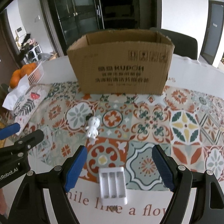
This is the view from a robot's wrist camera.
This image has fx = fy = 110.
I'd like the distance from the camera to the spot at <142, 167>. around 17.7cm
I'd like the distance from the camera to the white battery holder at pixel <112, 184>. around 16.0cm
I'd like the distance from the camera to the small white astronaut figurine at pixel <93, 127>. around 22.3cm
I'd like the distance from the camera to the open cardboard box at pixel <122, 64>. around 21.1cm
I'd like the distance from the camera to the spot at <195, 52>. around 46.6cm
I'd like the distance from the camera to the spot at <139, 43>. around 16.5cm
